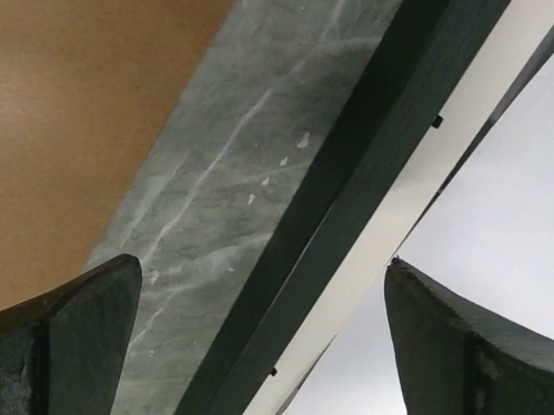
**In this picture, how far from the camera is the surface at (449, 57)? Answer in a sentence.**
The z-distance from the camera to the surface at (449, 57) is 5.7 in.

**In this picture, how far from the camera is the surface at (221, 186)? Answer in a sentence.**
The z-distance from the camera to the surface at (221, 186) is 7.1 in.

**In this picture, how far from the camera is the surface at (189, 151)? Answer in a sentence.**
The z-distance from the camera to the surface at (189, 151) is 6.7 in.

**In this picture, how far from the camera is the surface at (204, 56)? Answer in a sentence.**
The z-distance from the camera to the surface at (204, 56) is 6.0 in.

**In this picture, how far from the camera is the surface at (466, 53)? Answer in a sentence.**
The z-distance from the camera to the surface at (466, 53) is 5.7 in.

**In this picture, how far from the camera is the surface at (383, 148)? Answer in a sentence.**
The z-distance from the camera to the surface at (383, 148) is 6.2 in.

